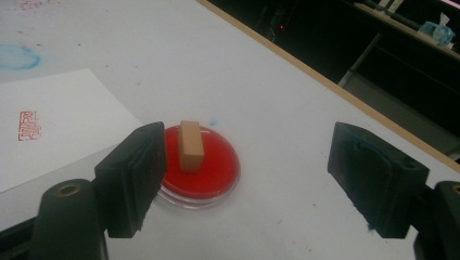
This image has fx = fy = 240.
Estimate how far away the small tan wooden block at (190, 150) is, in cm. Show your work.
Actual size ≈ 3.8 cm
Endpoints: (190, 121), (190, 170)
Size in the image = 170 - 121 = 49 px
Distance = focal length × actual size / size in the image = 240 × 3.8 / 49 = 18.6 cm
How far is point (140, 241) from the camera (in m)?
0.15
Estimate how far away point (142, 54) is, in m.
0.31
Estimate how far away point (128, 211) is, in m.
0.07
